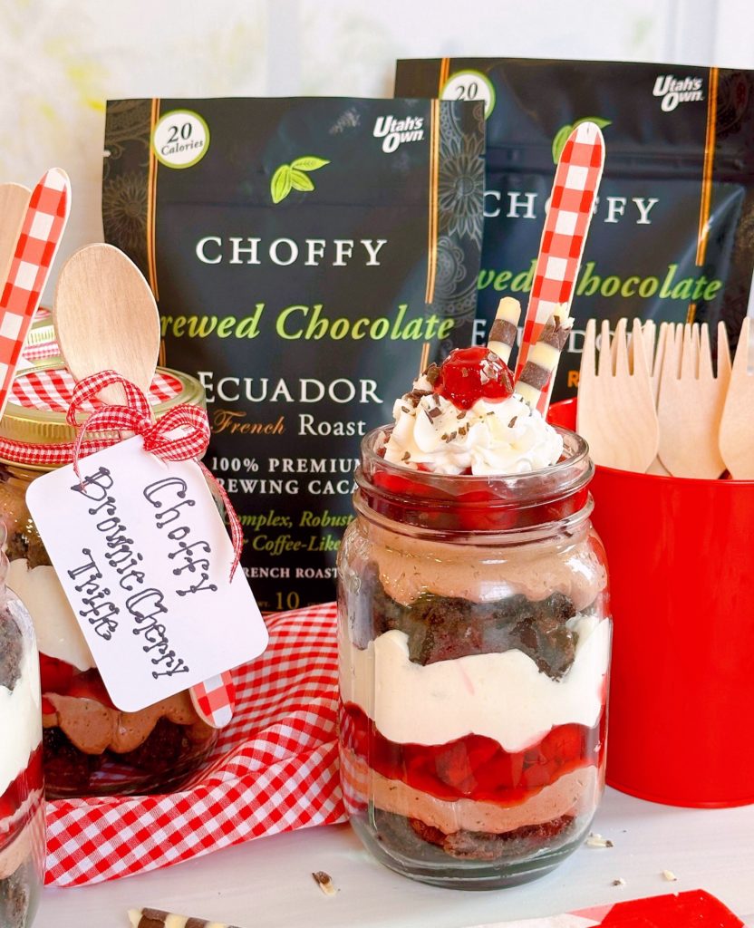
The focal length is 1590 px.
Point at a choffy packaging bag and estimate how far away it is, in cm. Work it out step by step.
Location: (299, 287)
Opposite edges: (299, 99), (299, 604)
Span in pixels = 604 − 99 = 505 px
True span ≈ 19.4 cm
Depth = focal length × true span / span in pixels = 1590 × 19.4 / 505 = 61.1 cm
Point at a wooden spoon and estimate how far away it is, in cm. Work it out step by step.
Location: (120, 345)
Opposite edges: (86, 248), (220, 724)
Span in pixels = √((220 − 86)² + (724 − 248)²) = 495 px
True span ≈ 15.4 cm
Depth = focal length × true span / span in pixels = 1590 × 15.4 / 495 = 49.5 cm
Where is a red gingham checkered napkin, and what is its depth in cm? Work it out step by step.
Location: (238, 773)
Opposite edges: (58, 884), (336, 684)
Span in pixels = √((336 − 58)² + (884 − 684)²) = 342 px
True span ≈ 11.0 cm
Depth = focal length × true span / span in pixels = 1590 × 11.0 / 342 = 51.1 cm
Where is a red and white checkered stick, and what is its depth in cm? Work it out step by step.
Location: (563, 236)
Opposite edges: (537, 407), (591, 122)
Span in pixels = √((591 − 537)² + (407 − 122)²) = 290 px
True span ≈ 9.0 cm
Depth = focal length × true span / span in pixels = 1590 × 9.0 / 290 = 49.3 cm
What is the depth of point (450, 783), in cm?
46.7
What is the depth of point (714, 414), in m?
0.56
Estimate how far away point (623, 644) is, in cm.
52.1
